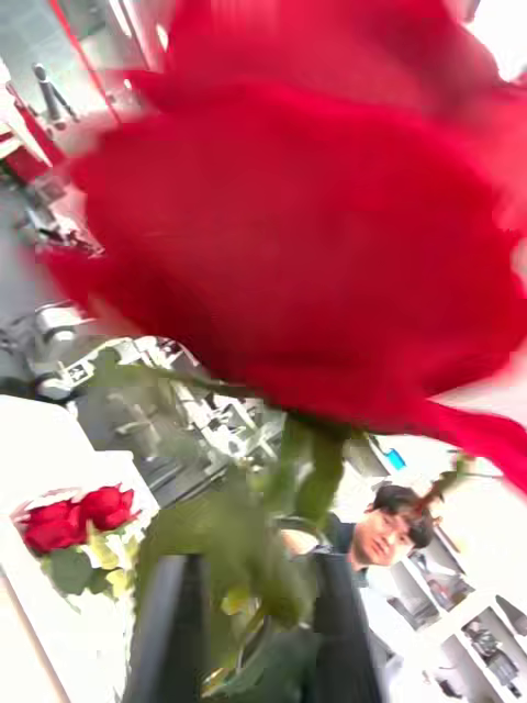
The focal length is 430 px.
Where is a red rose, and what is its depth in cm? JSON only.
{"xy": [109, 506], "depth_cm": 58.9}
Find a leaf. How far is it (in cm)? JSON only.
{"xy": [71, 572], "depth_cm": 54.7}
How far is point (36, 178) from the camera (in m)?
5.730
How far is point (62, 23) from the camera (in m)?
6.009
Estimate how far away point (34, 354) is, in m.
1.997
